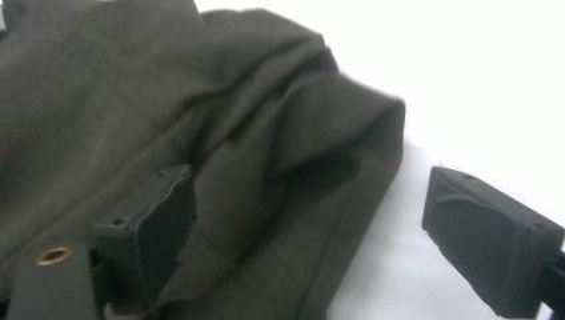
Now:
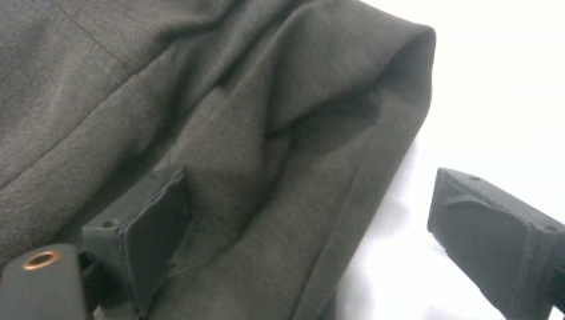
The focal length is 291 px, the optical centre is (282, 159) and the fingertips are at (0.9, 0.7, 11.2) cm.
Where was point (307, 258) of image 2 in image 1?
[302, 288]
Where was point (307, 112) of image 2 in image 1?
[301, 164]
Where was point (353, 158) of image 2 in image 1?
[340, 204]
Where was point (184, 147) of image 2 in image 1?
[198, 190]
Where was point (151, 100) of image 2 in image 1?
[175, 154]
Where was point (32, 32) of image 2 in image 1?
[79, 96]
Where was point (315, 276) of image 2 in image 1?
[308, 304]
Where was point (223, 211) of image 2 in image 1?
[225, 245]
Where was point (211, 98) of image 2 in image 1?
[221, 151]
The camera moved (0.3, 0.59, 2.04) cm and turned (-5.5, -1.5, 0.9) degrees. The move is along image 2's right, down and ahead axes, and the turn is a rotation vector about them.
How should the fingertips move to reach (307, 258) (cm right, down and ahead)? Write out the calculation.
Match in image 1: (302, 288)
Lens distortion: small
With the camera's turn undone = (302, 288) rotated by (5.5, 1.5, -0.9) degrees = (311, 256)
Disparity in x = 311 - 307 = 4 px, too small to triangulate
Depth by eye ≈ 10.0 cm
Right of the camera = (x - centre x) × depth / focal length = (307 - 282) × 10.0 / 291 = 0.9 cm
Down from the camera = (y - centre y) × depth / focal length = (258 - 159) × 10.0 / 291 = 3.4 cm
From the fingertips = (right, down, depth) - fingertips = (0.9, 3.4, 10.0) - (0.9, 0.7, 11.2) = (0.0, 2.7, -1.2) cm
If I closed now, would that point be between the fingertips? no
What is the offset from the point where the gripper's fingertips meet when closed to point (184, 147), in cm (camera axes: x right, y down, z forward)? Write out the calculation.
Match in image 1: (198, 190)
Lens distortion: small
With the camera's turn undone = (198, 190) rotated by (5.5, 1.5, -0.9) degrees = (207, 163)
Disparity in x = 207 - 184 = 23 px
Pixels from centre = 207 - 282 = -75 px
Depth = (focal length × move right - pixels from centre × move ahead) / disparity = (291 × 0.3 - (-75) × 2.04) / 23 = (87.3 - (-153)) / 23 = 240.3 / 23 = 10.4 cm
Right of the camera = (x - centre x) × depth / focal length = (184 - 282) × 10.4 / 291 = -3.5 cm
Down from the camera = (y - centre y) × depth / focal length = (147 - 159) × 10.4 / 291 = -0.4 cm
From the fingertips = (right, down, depth) - fingertips = (-3.5, -0.4, 10.4) - (0.9, 0.7, 11.2) = (-4.4, -1.1, -0.8) cm
If I closed now, would that point be between the fingertips? maybe
